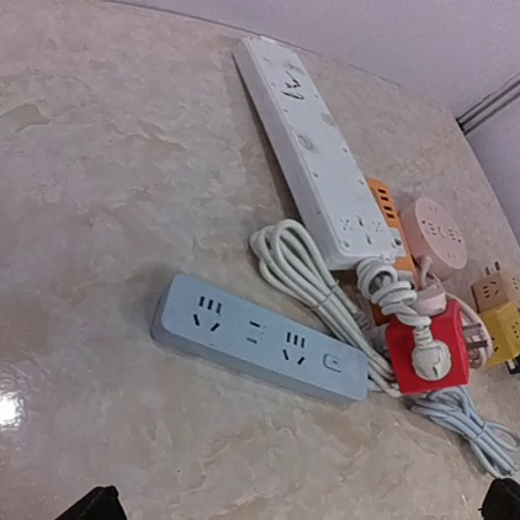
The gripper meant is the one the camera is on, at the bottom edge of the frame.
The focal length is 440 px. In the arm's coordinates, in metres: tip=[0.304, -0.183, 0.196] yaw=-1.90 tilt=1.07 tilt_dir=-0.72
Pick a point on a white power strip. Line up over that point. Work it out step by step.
White power strip: pixel (338, 208)
Going straight down, the gripper lands at: (127, 502)
Error right in the image ≈ 0.133 m
Error up in the image ≈ 0.238 m
Image right, in the arm's axes = (cos(yaw), sin(yaw)) = (cos(-1.90), sin(-1.90)) = (-0.323, -0.946)
Image up, in the arm's axes = (-sin(yaw), cos(yaw)) = (0.946, -0.323)
Move = error right × image right + error up × image up = 0.133 × (-0.323, -0.946) + 0.238 × (0.946, -0.323) = (0.182, -0.203) m
Target = tip + move = (0.304, -0.183) + (0.182, -0.203) = (0.486, -0.386) m
Length of the move = √(0.182² + (-0.203)²) = 0.273 m
Lined up before the move (within 0.02 m)? 0.273 ≥ 0.02, so no
